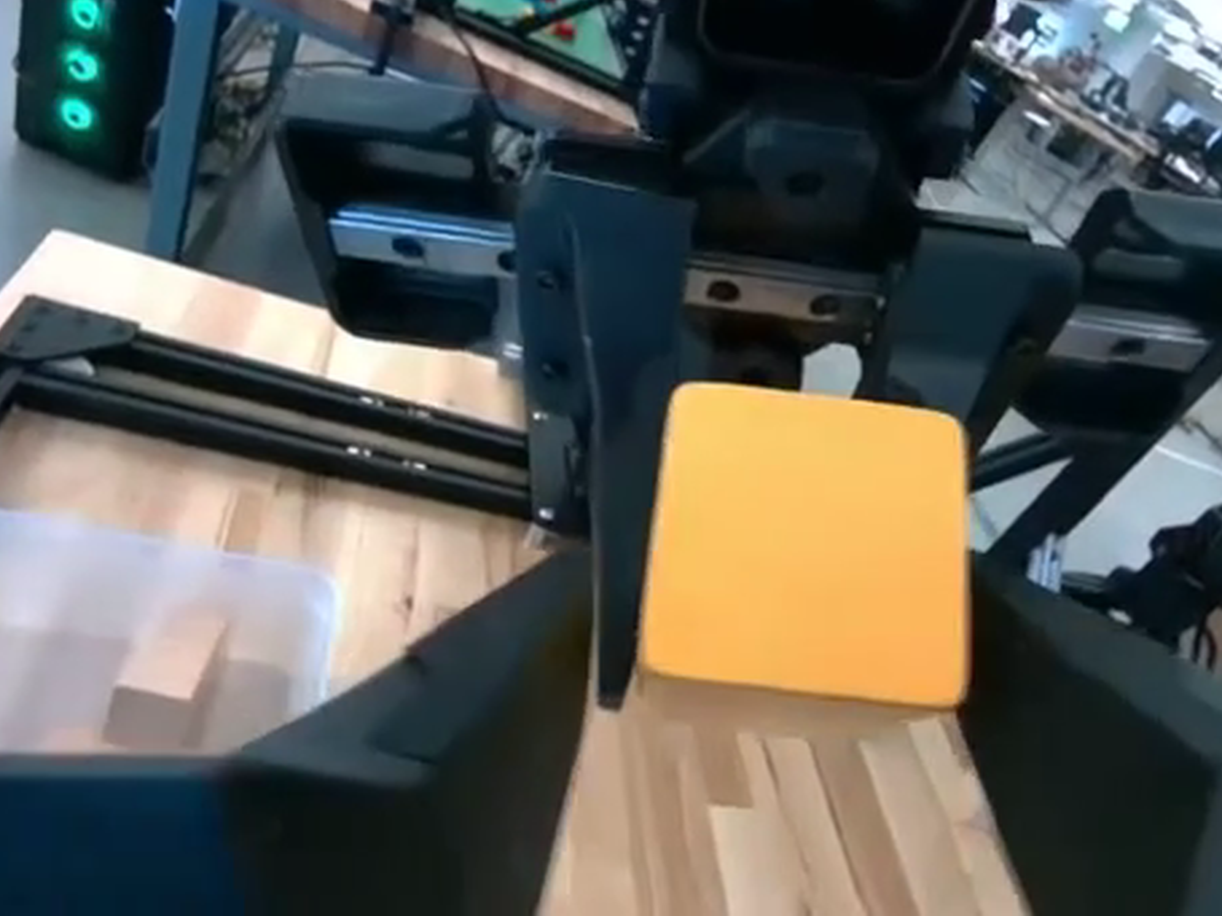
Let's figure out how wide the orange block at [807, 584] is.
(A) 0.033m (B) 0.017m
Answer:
A
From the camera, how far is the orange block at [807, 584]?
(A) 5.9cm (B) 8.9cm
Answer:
B
